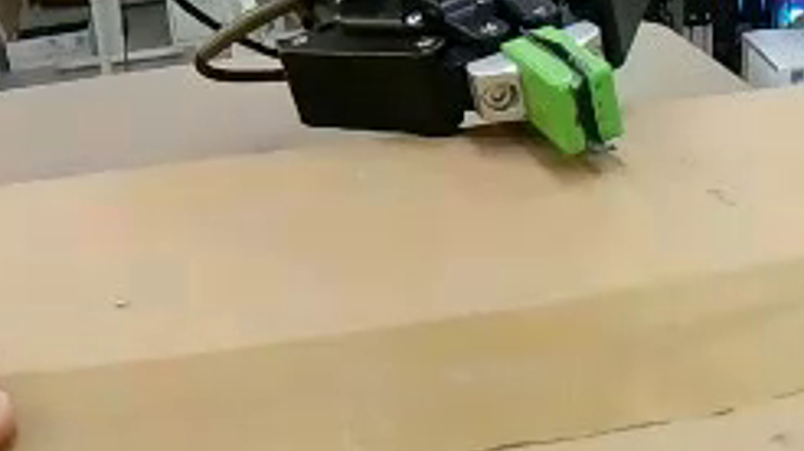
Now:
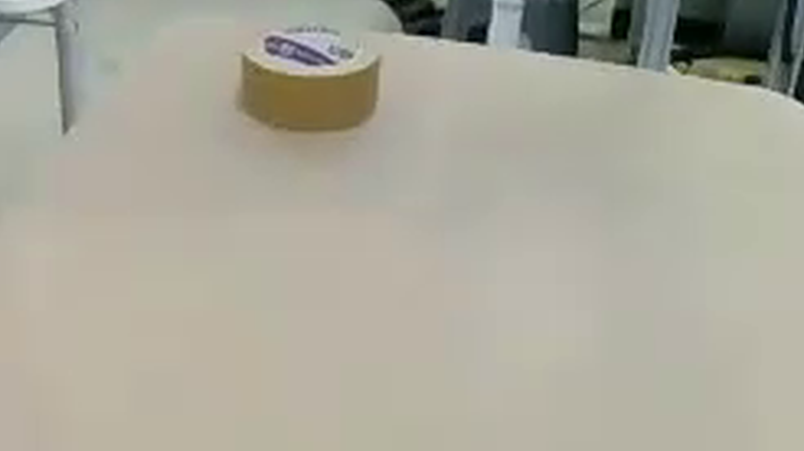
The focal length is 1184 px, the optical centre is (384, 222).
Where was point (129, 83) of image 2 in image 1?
out of view
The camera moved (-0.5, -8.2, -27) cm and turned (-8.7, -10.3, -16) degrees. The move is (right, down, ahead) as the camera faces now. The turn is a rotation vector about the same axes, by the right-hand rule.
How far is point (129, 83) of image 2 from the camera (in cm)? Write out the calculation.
Match in image 1: out of view, so can't triangulate
Depth by eye ≈ 94.1 cm
